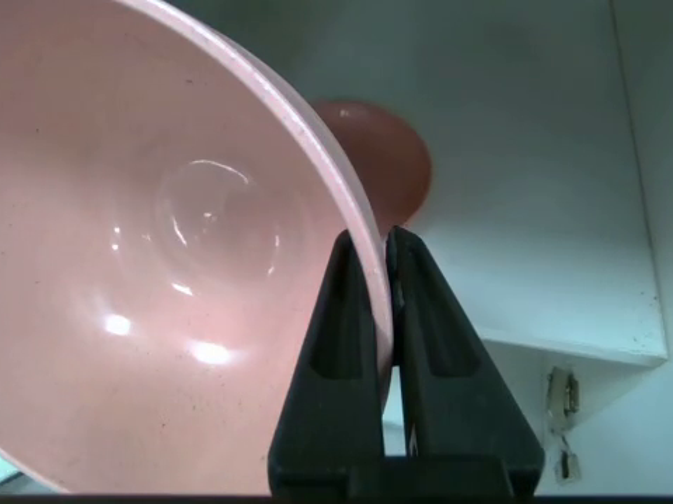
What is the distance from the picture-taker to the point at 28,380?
0.146 metres

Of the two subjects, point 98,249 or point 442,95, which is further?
point 442,95

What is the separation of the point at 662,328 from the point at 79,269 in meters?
0.311

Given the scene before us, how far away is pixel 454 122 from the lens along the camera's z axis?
38.3 centimetres

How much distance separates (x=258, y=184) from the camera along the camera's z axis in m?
0.143

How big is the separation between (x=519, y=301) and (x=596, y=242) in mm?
71

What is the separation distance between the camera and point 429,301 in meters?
0.093

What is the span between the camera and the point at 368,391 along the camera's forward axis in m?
0.074

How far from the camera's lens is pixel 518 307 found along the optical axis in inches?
11.55

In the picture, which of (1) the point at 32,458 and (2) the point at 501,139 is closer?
(1) the point at 32,458

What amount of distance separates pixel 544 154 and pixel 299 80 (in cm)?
23.4

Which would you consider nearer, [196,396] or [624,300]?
[196,396]

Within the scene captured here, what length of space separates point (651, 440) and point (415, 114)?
11.53 inches

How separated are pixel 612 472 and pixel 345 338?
34.2cm

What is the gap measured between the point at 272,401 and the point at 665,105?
333mm

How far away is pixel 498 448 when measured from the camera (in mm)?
66

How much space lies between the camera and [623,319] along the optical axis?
0.278 m

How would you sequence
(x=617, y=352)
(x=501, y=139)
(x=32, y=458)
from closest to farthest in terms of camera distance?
(x=32, y=458)
(x=617, y=352)
(x=501, y=139)

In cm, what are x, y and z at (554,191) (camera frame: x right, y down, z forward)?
(16.1, -4.5, 33.2)

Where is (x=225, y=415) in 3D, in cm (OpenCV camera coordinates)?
(-3.6, 5.3, 14.9)

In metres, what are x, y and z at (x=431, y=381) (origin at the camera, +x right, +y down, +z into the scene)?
(0.016, 0.022, 0.077)

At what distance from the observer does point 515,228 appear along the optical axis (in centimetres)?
32.1

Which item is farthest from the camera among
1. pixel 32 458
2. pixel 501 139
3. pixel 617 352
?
pixel 501 139
